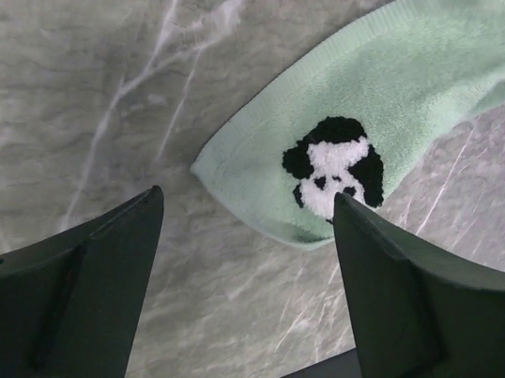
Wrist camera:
tool tip to the panda along axis ... 0.064 meters
tool tip to the green towel located at <349, 119> along axis ... 0.081 meters
L/R of the panda w.r.t. gripper ... right
